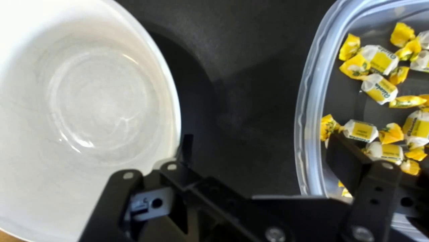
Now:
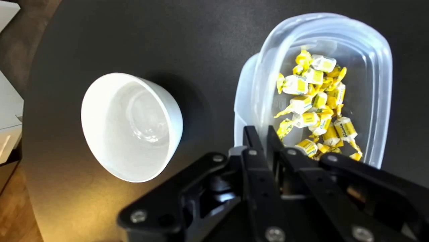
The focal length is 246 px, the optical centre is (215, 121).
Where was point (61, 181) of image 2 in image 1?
out of view
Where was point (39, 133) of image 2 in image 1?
out of view
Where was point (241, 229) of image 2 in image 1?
on the gripper
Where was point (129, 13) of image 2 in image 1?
out of view
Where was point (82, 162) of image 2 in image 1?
out of view
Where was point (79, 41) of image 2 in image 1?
out of view
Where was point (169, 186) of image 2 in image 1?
on the gripper
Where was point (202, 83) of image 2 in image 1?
[216, 47]
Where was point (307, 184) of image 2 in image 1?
on the gripper
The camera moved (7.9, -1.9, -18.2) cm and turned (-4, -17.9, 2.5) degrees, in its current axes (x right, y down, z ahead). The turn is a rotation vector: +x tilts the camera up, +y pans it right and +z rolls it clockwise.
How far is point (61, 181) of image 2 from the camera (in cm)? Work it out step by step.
Match in image 1: out of view, so can't triangulate
Depth by eye ≈ 56.6 cm
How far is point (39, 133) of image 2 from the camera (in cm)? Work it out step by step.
Match in image 1: out of view, so can't triangulate
Depth by eye ≈ 55.4 cm
